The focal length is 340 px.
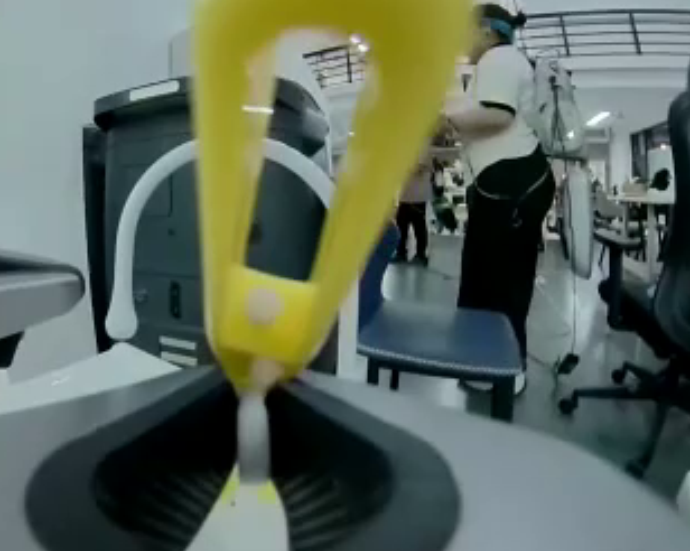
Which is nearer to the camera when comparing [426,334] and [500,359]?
[500,359]

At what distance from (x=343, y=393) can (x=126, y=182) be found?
79.6 centimetres

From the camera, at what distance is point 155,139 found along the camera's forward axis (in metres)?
0.618

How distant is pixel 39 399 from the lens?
37.4cm

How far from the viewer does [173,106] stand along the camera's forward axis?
0.580m

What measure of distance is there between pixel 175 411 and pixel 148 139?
0.747 m

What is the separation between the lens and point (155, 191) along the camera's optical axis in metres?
0.642

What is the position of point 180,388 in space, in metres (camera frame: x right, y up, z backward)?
(-0.043, -0.032, -0.084)

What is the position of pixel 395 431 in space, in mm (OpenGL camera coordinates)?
(12, -35, -77)

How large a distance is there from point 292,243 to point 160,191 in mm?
314

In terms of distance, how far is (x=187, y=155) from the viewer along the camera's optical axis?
0.757ft

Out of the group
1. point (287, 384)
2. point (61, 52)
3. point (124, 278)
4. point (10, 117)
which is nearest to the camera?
point (287, 384)

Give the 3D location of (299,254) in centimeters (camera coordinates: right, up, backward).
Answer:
(-9.5, 4.3, -70.7)

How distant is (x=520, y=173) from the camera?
117.0 centimetres

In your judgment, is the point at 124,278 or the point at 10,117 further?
the point at 10,117

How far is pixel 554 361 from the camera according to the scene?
1.715 metres

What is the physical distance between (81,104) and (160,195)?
326mm

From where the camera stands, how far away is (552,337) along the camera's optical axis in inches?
78.29

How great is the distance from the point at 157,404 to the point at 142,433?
0.011 meters

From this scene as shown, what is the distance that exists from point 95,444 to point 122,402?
17 mm

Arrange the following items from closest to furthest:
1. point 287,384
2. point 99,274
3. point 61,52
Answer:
point 287,384 → point 61,52 → point 99,274

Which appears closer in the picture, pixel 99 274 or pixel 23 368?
pixel 23 368

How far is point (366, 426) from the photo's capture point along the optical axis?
0.256 feet
